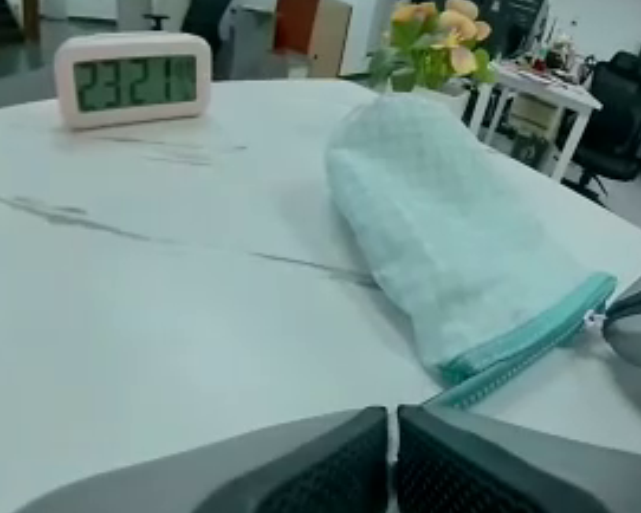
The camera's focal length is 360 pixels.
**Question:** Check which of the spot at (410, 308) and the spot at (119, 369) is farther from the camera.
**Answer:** the spot at (410, 308)

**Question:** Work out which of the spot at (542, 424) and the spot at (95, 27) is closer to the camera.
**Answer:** the spot at (542, 424)

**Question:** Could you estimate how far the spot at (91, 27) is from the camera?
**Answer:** 3.624 meters

